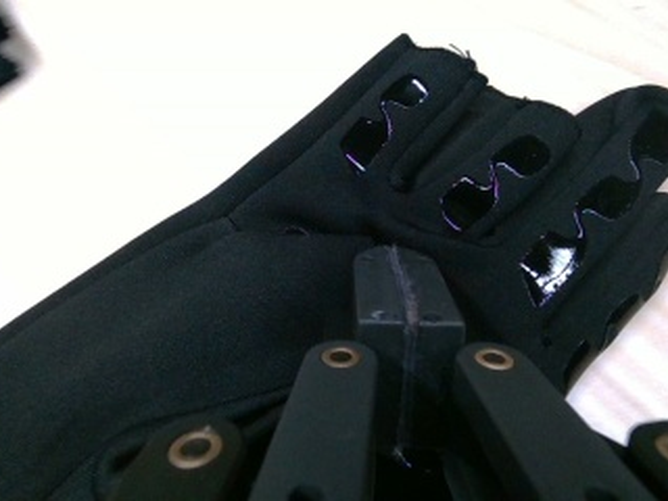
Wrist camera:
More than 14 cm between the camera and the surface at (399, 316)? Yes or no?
no
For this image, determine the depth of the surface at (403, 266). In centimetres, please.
10.1 cm
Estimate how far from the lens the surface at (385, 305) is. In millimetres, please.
83 mm
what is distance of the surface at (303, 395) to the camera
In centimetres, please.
6.3 cm
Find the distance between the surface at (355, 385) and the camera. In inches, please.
2.5 in
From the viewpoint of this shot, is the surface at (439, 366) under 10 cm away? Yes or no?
yes
